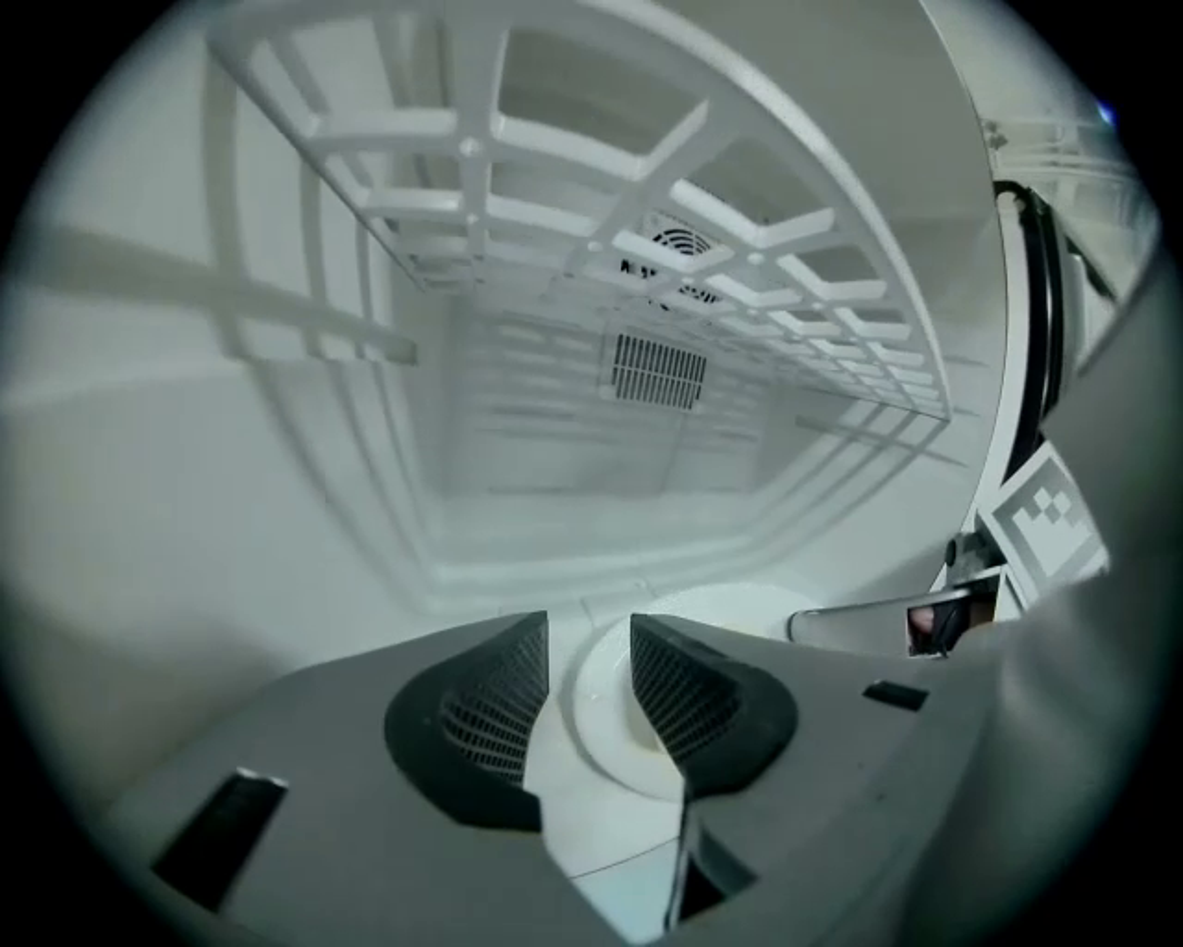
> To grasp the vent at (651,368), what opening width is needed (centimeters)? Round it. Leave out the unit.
5
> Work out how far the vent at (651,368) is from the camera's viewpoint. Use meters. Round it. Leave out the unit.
0.21
